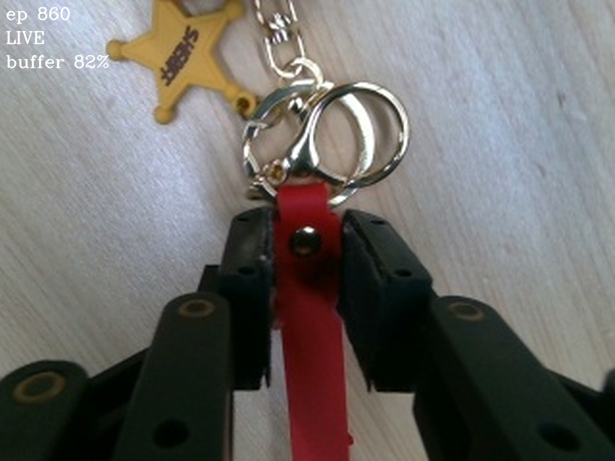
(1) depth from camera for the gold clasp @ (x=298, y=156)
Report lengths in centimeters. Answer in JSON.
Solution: {"answer_cm": 10.0}
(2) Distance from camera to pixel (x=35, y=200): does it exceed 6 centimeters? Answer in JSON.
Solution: {"answer": true}
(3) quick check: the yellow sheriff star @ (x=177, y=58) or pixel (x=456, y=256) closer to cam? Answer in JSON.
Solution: {"answer": "yellow sheriff star @ (x=177, y=58)"}
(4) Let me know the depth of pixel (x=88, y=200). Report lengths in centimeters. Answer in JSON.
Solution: {"answer_cm": 10.0}
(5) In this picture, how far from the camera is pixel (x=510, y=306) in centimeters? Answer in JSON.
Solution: {"answer_cm": 12.2}
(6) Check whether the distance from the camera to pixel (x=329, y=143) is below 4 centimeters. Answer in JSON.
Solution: {"answer": false}
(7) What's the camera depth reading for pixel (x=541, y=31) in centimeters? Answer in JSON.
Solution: {"answer_cm": 9.6}
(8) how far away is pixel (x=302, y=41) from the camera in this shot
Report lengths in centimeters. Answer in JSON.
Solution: {"answer_cm": 9.2}
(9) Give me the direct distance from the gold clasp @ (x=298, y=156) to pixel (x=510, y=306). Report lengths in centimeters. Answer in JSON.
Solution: {"answer_cm": 7.4}
